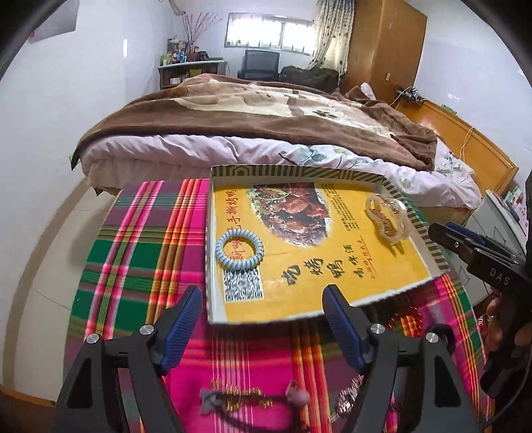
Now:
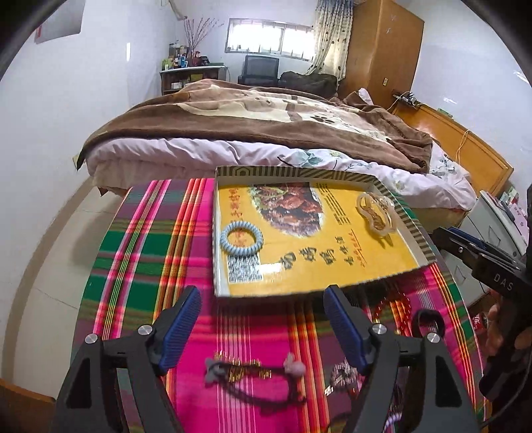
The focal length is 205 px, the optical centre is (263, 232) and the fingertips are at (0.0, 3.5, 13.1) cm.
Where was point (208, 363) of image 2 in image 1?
[203, 394]
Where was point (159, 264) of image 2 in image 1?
[149, 279]
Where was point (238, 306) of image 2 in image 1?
[235, 330]
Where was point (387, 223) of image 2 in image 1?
[398, 229]
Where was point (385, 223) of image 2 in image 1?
[396, 229]
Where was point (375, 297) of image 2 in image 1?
[386, 314]
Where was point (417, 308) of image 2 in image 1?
[429, 323]
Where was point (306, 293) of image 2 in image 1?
[311, 312]
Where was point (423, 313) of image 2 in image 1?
[434, 328]
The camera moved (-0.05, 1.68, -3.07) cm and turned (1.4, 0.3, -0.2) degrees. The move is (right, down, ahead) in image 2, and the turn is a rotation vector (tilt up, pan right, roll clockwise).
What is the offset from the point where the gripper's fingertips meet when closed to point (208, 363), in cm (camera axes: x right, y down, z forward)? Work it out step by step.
Match in image 1: (203, 394)
Lens distortion: too large to triangulate
Estimated depth ≈ 14.8 cm
Right of the camera ≈ -4.8 cm
Down from the camera ≈ 11.4 cm
Offset = (right, down, depth) - fingertips = (-4.8, 11.4, 14.8) - (0.0, 3.5, 13.1) = (-4.8, 7.9, 1.7) cm
Between the fingers? no
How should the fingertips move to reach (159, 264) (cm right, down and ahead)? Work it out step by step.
Match in image 1: (149, 279)
Lens distortion: too large to triangulate
Estimated depth ≈ 22.4 cm
Right of the camera ≈ -12.6 cm
Down from the camera ≈ 3.9 cm
Offset = (right, down, depth) - fingertips = (-12.6, 3.9, 22.4) - (0.0, 3.5, 13.1) = (-12.6, 0.4, 9.3) cm
Between the fingers? no
